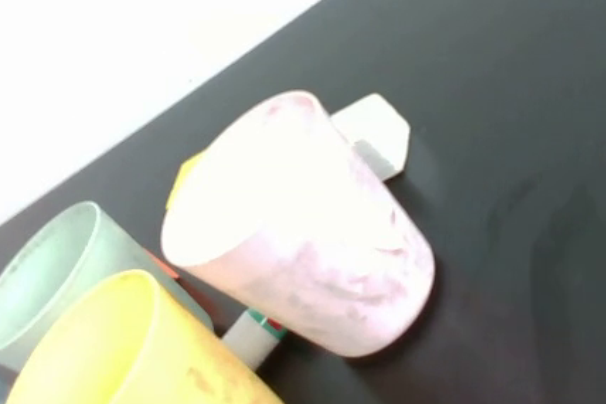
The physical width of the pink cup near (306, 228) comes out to 0.06m.
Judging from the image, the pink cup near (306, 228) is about 0.09m long.
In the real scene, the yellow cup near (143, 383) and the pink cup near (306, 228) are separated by 0.06m, point to point.
